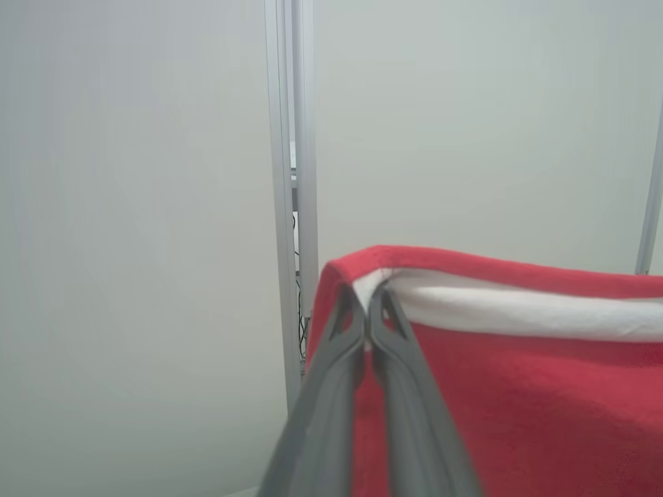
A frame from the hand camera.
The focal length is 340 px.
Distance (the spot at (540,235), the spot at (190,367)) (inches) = 32
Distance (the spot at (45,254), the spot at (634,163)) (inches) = 51
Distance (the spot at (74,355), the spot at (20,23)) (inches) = 19
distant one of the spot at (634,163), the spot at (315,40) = spot at (634,163)
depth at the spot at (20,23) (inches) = 18
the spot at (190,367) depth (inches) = 25
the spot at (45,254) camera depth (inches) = 21
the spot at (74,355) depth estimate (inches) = 23
